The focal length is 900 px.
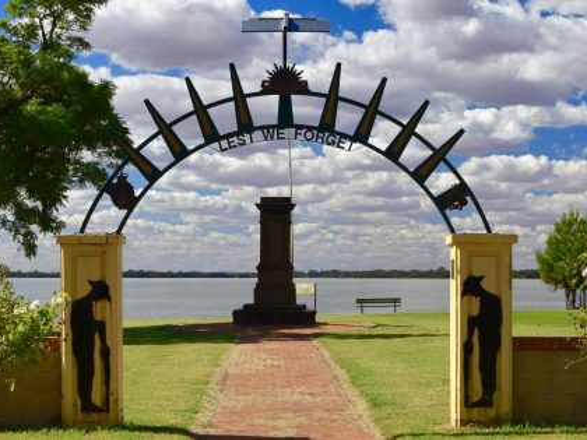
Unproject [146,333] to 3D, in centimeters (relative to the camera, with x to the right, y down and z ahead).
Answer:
(-509, 391, 3108)

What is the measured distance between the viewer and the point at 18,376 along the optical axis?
38.8 ft

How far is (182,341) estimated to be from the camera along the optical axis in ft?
89.5

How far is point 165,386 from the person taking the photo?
16575 mm

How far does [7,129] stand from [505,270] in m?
20.8

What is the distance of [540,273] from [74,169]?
45.3 metres

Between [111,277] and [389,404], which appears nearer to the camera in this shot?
[111,277]

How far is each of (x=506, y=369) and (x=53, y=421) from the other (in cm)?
607

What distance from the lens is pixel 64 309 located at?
10779 millimetres

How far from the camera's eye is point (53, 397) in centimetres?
1190

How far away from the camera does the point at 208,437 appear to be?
1153 cm

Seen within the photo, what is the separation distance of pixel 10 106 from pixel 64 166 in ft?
8.94

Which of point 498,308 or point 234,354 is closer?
point 498,308

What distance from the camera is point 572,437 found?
36.6 ft

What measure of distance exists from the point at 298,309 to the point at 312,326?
6.14 feet

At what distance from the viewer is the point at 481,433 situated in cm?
1154

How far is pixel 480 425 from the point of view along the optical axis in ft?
39.7

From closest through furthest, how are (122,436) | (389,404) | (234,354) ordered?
(122,436)
(389,404)
(234,354)

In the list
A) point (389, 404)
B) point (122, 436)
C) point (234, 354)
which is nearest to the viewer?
point (122, 436)

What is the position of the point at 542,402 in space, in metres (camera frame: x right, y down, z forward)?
(3.36, 2.47, 12.22)

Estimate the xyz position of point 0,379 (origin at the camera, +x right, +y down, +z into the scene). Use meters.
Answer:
(-3.87, 2.11, 11.86)

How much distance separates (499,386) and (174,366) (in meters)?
9.63
